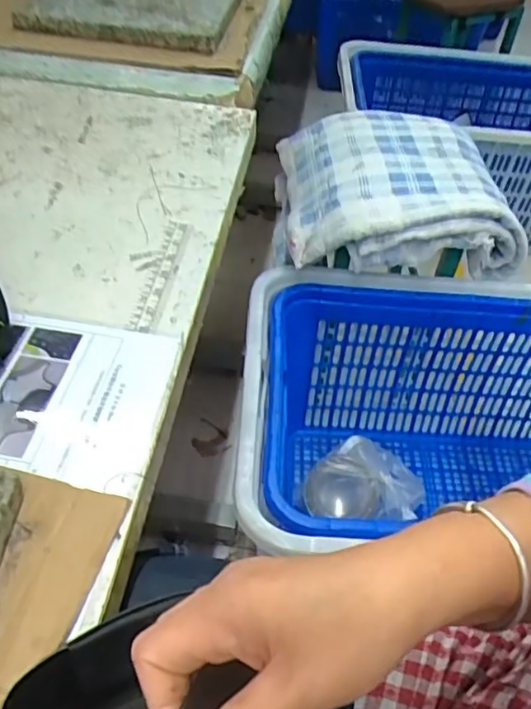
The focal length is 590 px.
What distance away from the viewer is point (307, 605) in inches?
9.07

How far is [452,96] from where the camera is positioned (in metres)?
2.087

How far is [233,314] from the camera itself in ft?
6.052

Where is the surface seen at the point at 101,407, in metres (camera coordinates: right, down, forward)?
(-0.120, 0.040, 0.441)

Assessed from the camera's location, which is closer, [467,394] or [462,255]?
[462,255]

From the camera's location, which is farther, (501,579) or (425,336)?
(425,336)

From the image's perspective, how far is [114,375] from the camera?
1.506ft

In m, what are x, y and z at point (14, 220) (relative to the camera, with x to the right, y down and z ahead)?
(-0.247, -0.130, 0.603)

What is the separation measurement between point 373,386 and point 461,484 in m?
0.288

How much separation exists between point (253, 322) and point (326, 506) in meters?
0.398

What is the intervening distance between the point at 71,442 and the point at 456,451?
1.100 m

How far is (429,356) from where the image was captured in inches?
47.76

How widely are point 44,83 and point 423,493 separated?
0.959m

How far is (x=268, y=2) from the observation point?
1.132 meters

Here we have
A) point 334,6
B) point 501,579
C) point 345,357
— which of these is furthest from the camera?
point 334,6

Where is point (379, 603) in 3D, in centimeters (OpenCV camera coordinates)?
(4.6, 10.1, 23.3)

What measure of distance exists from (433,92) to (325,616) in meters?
2.165

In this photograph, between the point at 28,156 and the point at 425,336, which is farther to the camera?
the point at 425,336

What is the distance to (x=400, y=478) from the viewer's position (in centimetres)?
115.7

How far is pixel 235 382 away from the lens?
1449mm

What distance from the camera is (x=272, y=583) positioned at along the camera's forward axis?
238 millimetres

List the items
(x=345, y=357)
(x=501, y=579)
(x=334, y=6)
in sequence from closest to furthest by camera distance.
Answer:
(x=501, y=579) → (x=345, y=357) → (x=334, y=6)

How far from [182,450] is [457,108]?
1.615 meters
